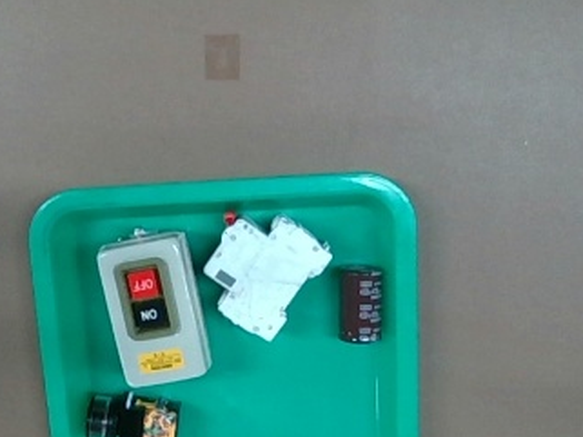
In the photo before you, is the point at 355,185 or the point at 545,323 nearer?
the point at 355,185

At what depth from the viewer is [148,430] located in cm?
48.6

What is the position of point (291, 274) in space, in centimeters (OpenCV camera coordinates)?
(-0.1, 3.8, 47.1)

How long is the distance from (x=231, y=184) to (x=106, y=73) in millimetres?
116

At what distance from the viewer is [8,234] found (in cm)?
49.5

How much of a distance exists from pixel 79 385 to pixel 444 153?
30.7 cm

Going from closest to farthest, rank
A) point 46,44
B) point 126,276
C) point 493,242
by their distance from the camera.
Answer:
1. point 126,276
2. point 46,44
3. point 493,242

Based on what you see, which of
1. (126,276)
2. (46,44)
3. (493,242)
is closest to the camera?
(126,276)

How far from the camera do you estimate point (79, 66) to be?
1.593 feet

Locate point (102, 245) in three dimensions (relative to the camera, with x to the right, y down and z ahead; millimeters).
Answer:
(-136, 19, 496)

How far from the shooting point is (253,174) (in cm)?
50.0

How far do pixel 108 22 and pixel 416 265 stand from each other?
267mm

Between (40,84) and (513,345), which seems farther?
(513,345)

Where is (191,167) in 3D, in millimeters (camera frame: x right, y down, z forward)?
(-71, -35, 497)

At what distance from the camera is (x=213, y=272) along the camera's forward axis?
47.0cm

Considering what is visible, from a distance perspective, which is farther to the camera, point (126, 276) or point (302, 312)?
point (302, 312)

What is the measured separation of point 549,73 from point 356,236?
16.7cm

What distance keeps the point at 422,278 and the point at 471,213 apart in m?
0.06

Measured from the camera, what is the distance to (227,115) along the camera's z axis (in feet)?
1.62

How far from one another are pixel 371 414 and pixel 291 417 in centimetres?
5.9

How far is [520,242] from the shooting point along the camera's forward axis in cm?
51.5

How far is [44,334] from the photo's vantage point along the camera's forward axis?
475mm

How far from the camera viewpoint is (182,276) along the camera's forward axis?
45.5cm
